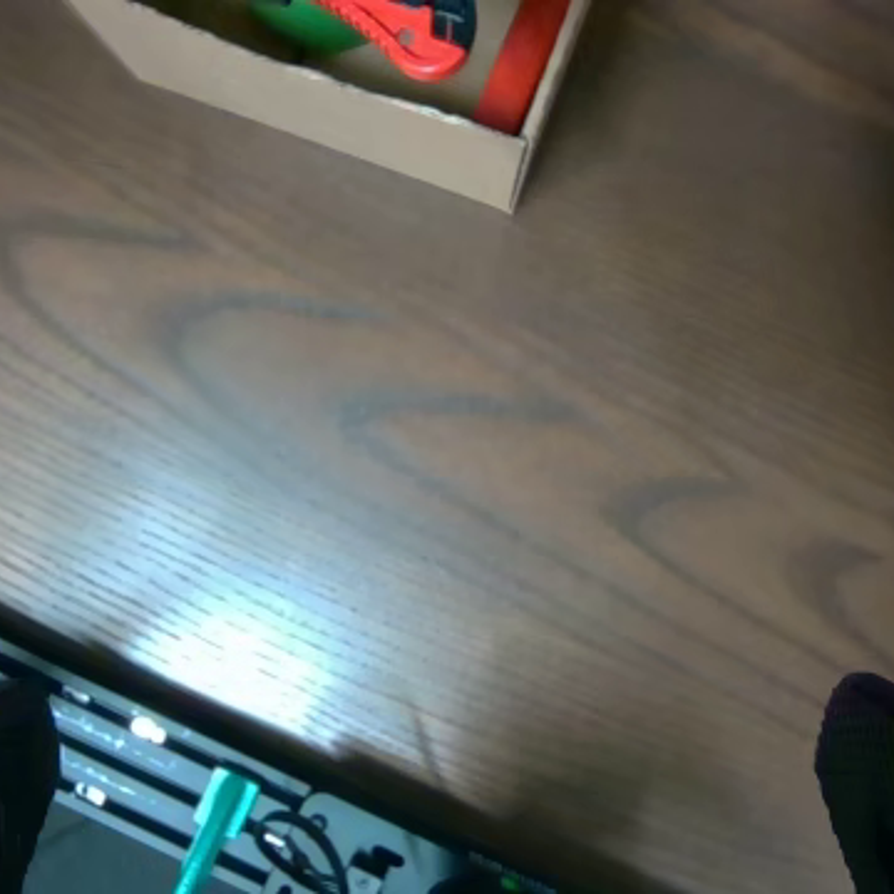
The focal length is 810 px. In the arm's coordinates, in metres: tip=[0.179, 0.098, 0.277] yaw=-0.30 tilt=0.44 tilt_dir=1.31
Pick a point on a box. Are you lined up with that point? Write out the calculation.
Box: pixel (232, 73)
Going straight down, the gripper lands at: (447, 522)
Gap right in the image ~ -0.086 m
Gap up in the image ~ 0.184 m
Image right, in the arm's axes = (cos(yaw), sin(yaw)) = (cos(-0.30), sin(-0.30)) = (0.955, -0.296)
Image up, in the arm's axes = (-sin(yaw), cos(yaw)) = (0.296, 0.955)
Move = gap right * image right + gap up * image up = -0.086 * (0.955, -0.296) + 0.184 * (0.296, 0.955) = (-0.028, 0.201) m
Goal = tip + move = (0.179, 0.098) + (-0.028, 0.201) = (0.151, 0.299) m
Distance to move = sqrt((-0.028)**2 + 0.201**2) = 0.203 m
Lined up (within 0.02 m)? 0.203 >= 0.02, so no
